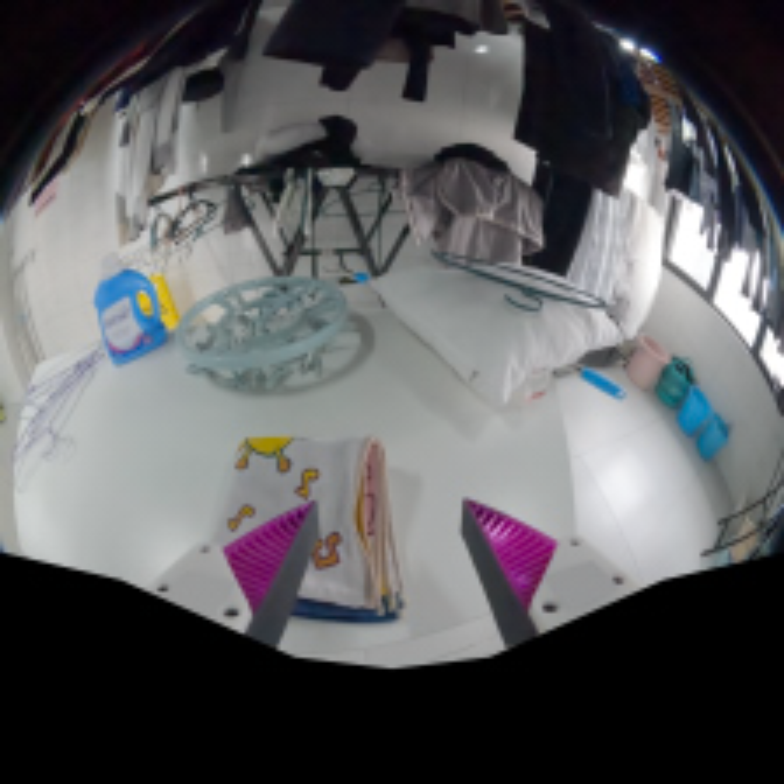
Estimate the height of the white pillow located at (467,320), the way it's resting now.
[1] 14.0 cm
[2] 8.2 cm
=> 1
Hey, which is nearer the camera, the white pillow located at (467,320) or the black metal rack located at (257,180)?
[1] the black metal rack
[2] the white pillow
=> 2
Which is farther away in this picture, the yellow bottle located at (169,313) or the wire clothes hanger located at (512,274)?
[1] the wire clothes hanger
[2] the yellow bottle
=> 2
